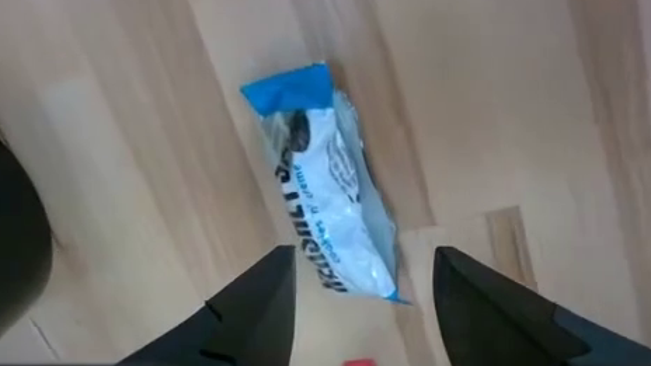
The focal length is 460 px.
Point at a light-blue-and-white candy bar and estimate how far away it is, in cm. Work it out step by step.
Pixel: (329, 212)
Endpoints: (287, 72), (374, 297)
Apparent size = √((374 - 287)² + (297 - 72)²) = 241 px
True size ≈ 7.9 cm
Depth = focal length × true size / apparent size = 460 × 7.9 / 241 = 15.1 cm
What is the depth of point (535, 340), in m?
0.067
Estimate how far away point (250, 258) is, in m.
0.179
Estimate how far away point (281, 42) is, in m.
0.149
